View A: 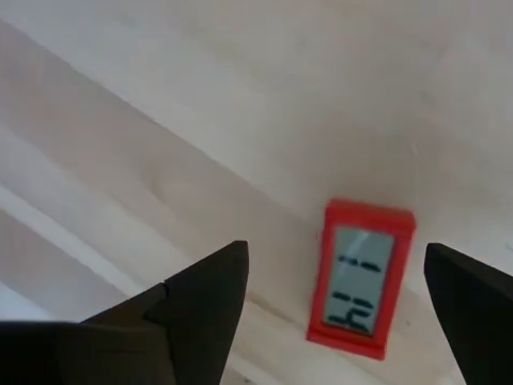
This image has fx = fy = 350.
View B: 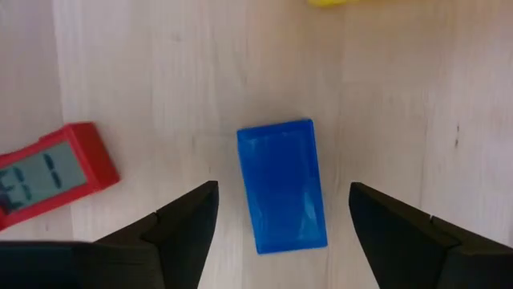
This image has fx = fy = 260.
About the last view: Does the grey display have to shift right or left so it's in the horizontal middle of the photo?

Right.

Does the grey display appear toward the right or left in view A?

Right.

